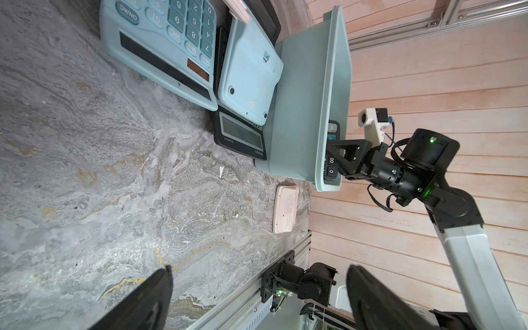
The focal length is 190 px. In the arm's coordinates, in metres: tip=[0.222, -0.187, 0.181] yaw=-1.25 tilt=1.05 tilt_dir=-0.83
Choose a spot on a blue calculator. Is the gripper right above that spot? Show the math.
Blue calculator: at (158, 36)
Going straight down, the gripper lands at: (117, 214)
Gap right in the picture ≈ 0.035 m
Gap up in the picture ≈ 0.162 m
Picture right, in the arm's axes = (cos(yaw), sin(yaw)) = (cos(-1.25), sin(-1.25)) = (0.315, -0.949)
Picture up, in the arm's axes = (-sin(yaw), cos(yaw)) = (0.949, 0.315)
Move = gap right × picture right + gap up × picture up = 0.035 × (0.315, -0.949) + 0.162 × (0.949, 0.315) = (0.165, 0.018) m
Goal = tip + move = (0.222, -0.187) + (0.165, 0.018) = (0.387, -0.169) m
Distance to move = √(0.165² + 0.018²) = 0.166 m
Lined up (within 0.02 m)? 0.166 ≥ 0.02, so no
